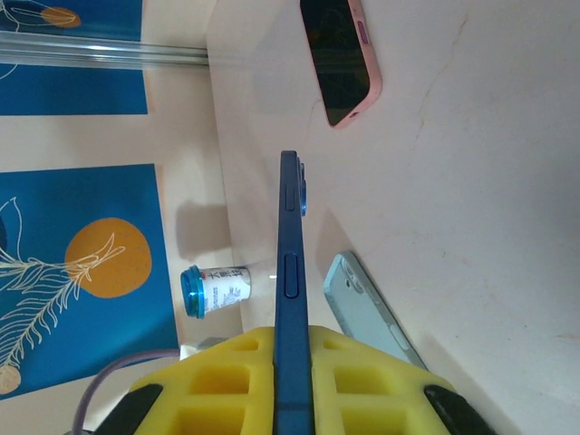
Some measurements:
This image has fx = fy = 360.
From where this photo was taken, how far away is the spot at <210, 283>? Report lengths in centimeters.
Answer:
About 62.1 centimeters.
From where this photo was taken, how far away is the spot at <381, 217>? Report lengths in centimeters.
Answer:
About 29.8 centimeters.
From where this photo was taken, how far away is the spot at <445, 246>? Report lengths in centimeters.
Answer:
About 24.1 centimeters.
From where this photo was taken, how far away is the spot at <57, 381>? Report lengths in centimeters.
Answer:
About 66.9 centimeters.
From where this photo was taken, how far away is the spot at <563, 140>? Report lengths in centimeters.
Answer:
About 16.9 centimeters.
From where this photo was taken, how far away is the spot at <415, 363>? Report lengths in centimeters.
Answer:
About 27.4 centimeters.
